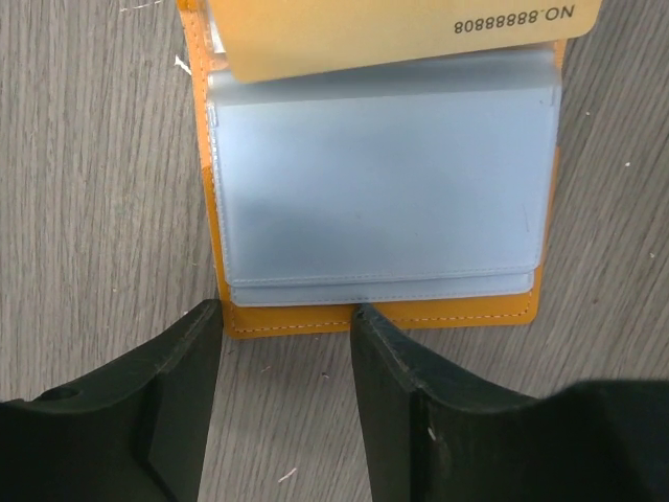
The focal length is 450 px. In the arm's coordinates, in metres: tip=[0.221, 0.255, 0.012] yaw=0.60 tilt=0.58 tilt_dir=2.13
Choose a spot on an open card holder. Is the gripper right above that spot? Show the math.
Open card holder: at (377, 188)
Going straight down, the gripper lands at: (283, 311)
Error right in the image ≈ 0.027 m
Error up in the image ≈ 0.042 m
Image right, in the arm's axes = (cos(yaw), sin(yaw)) = (cos(0.60), sin(0.60)) = (0.825, 0.565)
Image up, in the arm's axes = (-sin(yaw), cos(yaw)) = (-0.565, 0.825)
Move = error right · image right + error up · image up = 0.027 · (0.825, 0.565) + 0.042 · (-0.565, 0.825) = (-0.001, 0.050) m
New position = tip + move = (0.221, 0.255) + (-0.001, 0.050) = (0.220, 0.305) m
Distance to move = √((-0.001)² + 0.050²) = 0.050 m
Lined up (within 0.02 m)? 0.050 ≥ 0.02, so no
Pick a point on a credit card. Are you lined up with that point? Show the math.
Credit card: at (398, 31)
Going straight down, the gripper lands at: (283, 311)
Error right in the image ≈ 0.027 m
Error up in the image ≈ 0.080 m
Image right, in the arm's axes = (cos(yaw), sin(yaw)) = (cos(0.60), sin(0.60)) = (0.825, 0.565)
Image up, in the arm's axes = (-sin(yaw), cos(yaw)) = (-0.565, 0.825)
Move = error right · image right + error up · image up = 0.027 · (0.825, 0.565) + 0.080 · (-0.565, 0.825) = (-0.023, 0.081) m
New position = tip + move = (0.221, 0.255) + (-0.023, 0.081) = (0.198, 0.336) m
Distance to move = √((-0.023)² + 0.081²) = 0.084 m
Lined up (within 0.02 m)? 0.084 ≥ 0.02, so no
